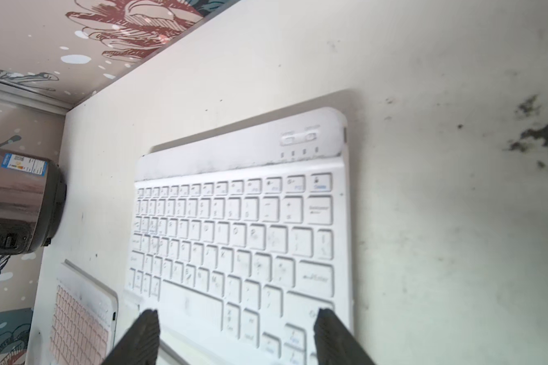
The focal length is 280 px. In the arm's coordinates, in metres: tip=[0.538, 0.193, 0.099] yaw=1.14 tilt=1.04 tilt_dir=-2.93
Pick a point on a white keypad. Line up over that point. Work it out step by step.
White keypad: pixel (228, 229)
Where the gripper would land: (333, 302)
Gap right in the image ≈ -0.075 m
Gap up in the image ≈ 0.038 m
Image right, in the arm's axes = (cos(yaw), sin(yaw)) = (cos(1.14), sin(1.14)) = (0.418, 0.909)
Image up, in the arm's axes = (-sin(yaw), cos(yaw)) = (-0.909, 0.418)
Move = gap right · image right + gap up · image up = -0.075 · (0.418, 0.909) + 0.038 · (-0.909, 0.418) = (-0.066, -0.052) m
Goal = tip + move = (0.538, 0.193) + (-0.066, -0.052) = (0.472, 0.141) m
Length of the move = √((-0.066)² + (-0.052)²) = 0.084 m
Already lined up (within 0.02 m)? 0.084 ≥ 0.02, so no
